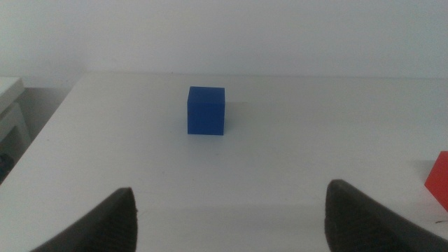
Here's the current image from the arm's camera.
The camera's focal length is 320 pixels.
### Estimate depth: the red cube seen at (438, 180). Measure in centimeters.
34.4 cm

